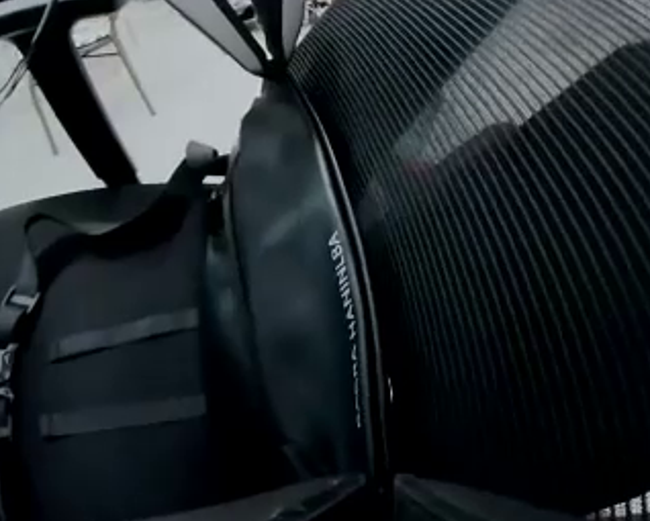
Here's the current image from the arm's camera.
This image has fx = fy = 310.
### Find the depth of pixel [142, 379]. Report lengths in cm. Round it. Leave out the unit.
27

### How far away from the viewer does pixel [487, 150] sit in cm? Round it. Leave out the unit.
13

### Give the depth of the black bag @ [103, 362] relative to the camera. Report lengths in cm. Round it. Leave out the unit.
27

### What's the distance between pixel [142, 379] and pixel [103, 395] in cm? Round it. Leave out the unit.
4

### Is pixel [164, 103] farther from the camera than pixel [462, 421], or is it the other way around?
pixel [164, 103]

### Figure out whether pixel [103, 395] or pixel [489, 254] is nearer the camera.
pixel [489, 254]

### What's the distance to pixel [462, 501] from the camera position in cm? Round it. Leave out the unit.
6

